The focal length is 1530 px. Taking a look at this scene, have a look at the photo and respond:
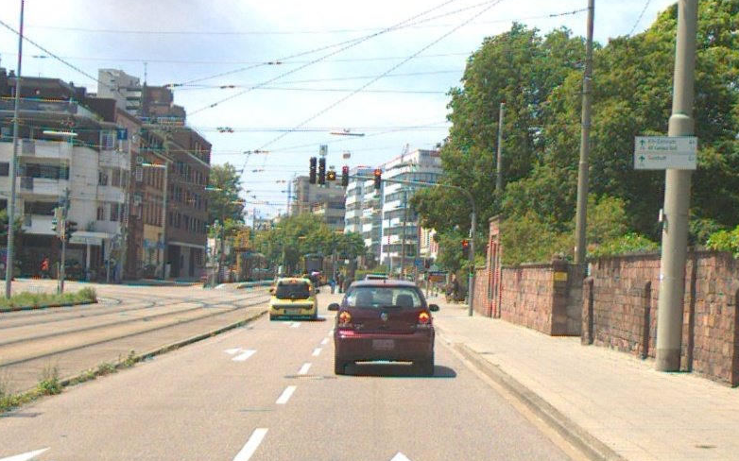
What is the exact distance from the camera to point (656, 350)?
28.0 metres

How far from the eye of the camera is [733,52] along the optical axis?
221 ft

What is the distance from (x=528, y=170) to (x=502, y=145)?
1868mm

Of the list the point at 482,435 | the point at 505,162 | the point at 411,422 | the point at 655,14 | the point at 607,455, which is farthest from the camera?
the point at 505,162

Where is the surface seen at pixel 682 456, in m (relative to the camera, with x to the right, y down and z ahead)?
(2.57, 1.77, 12.38)

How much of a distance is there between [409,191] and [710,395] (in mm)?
61263

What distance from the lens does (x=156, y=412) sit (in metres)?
16.8

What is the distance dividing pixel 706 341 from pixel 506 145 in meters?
51.4

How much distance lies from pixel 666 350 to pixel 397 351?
4.47 metres

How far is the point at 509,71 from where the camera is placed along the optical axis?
3094 inches

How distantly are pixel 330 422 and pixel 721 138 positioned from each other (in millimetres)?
48966

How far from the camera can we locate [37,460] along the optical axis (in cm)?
1250

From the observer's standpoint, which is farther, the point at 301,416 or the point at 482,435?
the point at 301,416

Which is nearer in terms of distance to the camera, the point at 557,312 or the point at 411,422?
the point at 411,422

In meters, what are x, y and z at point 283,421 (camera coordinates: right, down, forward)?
(-0.90, 1.91, 15.98)

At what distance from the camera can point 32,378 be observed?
68.1 ft

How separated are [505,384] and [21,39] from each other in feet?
108

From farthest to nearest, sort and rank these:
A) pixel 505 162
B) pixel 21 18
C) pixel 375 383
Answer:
1. pixel 505 162
2. pixel 21 18
3. pixel 375 383

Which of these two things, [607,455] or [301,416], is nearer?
[607,455]

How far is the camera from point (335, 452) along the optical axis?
1324 cm

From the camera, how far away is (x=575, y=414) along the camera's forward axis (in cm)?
1593

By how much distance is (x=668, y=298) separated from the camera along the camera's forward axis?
80.4ft

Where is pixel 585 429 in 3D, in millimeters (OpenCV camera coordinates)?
(2072, 1818, 14503)
